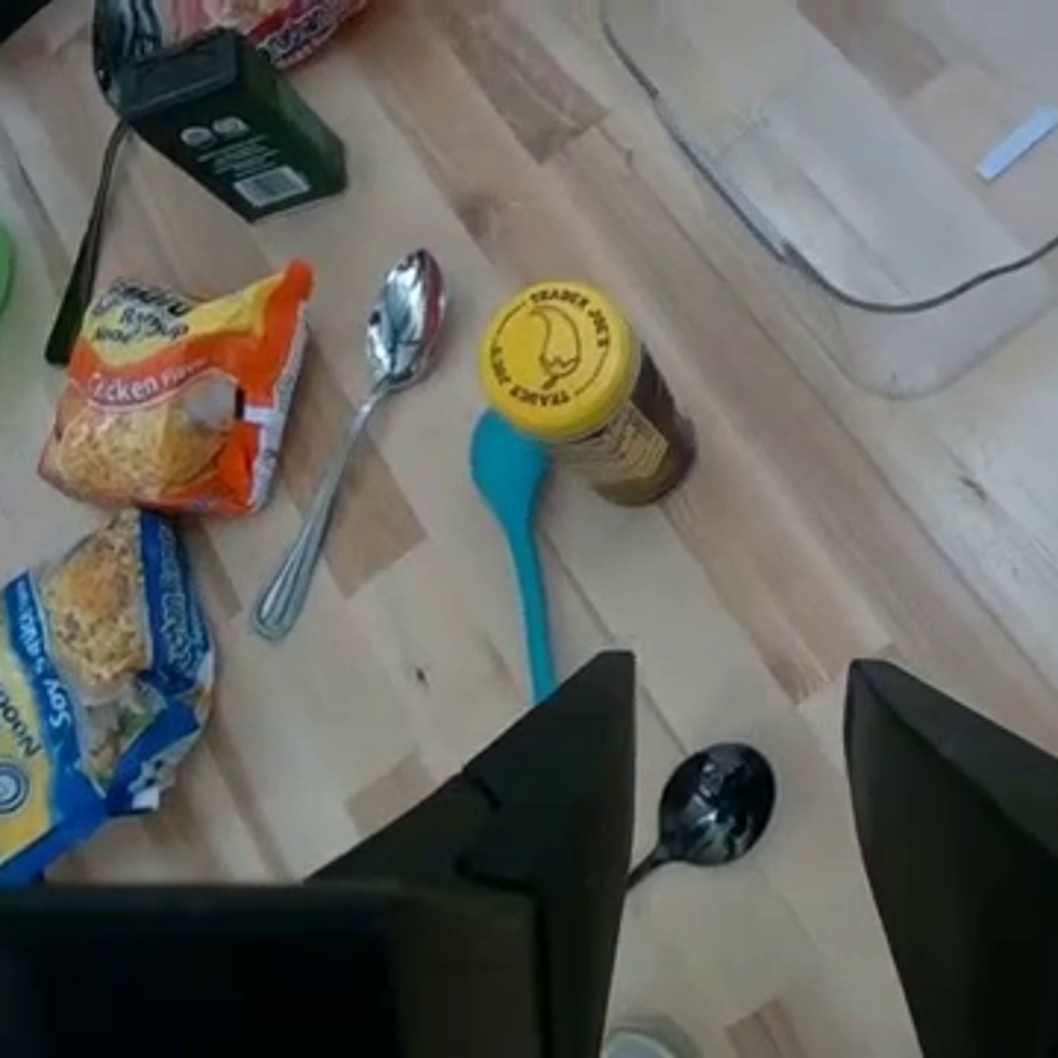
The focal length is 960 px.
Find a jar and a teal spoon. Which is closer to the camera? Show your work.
Jar: at (580, 395), depth: about 28.7 cm
Teal spoon: at (495, 454), depth: about 39.7 cm
Depths: 28.7 < 39.7
Closer to the camera: jar
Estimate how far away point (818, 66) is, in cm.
41.1
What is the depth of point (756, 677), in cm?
36.5
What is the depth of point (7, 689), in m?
0.39
